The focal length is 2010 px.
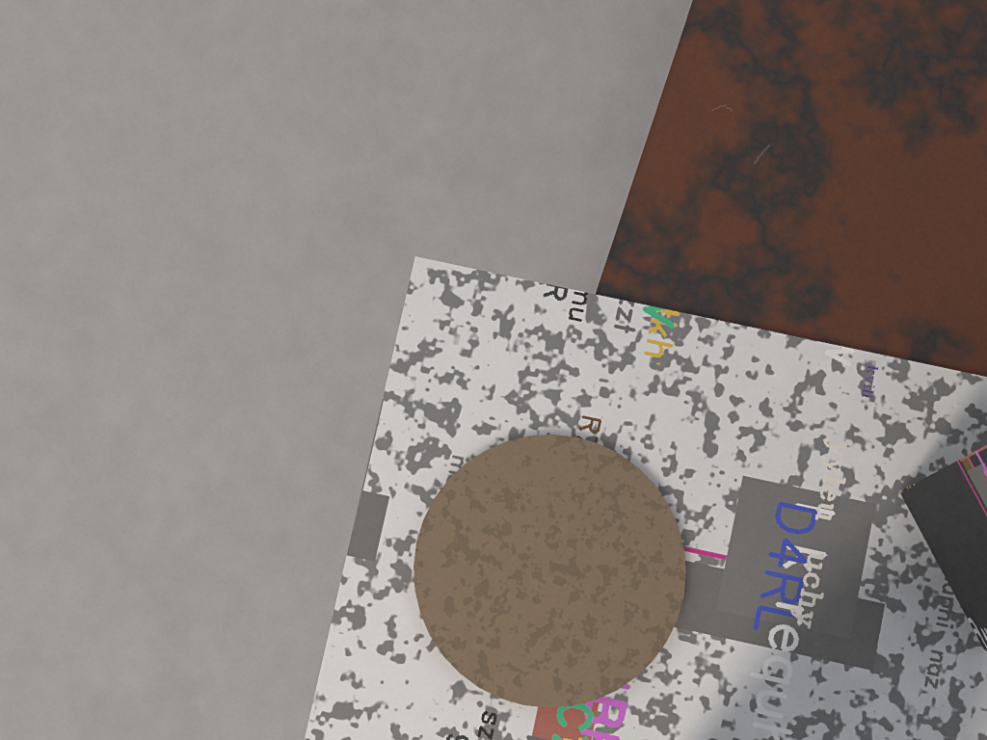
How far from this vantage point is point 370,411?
1357 millimetres

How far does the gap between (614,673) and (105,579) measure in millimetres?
766

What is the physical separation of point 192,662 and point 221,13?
1.474 feet

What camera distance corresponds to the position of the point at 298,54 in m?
1.397

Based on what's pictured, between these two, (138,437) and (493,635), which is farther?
(138,437)

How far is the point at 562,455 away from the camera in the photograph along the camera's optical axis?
0.649 m

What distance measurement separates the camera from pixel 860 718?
2.093 feet

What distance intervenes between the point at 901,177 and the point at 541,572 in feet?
0.586

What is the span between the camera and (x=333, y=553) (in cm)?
134.2

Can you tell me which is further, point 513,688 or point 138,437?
point 138,437

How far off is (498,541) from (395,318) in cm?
73.1

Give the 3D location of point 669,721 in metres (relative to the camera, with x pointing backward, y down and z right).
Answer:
(-0.639, 0.112, 0.056)

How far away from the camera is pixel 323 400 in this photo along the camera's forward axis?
1358mm

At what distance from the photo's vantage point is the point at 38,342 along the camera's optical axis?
136.8 cm

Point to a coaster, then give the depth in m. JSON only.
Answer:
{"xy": [549, 570], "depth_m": 0.643}

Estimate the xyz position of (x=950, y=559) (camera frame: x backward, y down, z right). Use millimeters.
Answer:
(-624, 59, 142)

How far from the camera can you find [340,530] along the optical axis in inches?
52.93
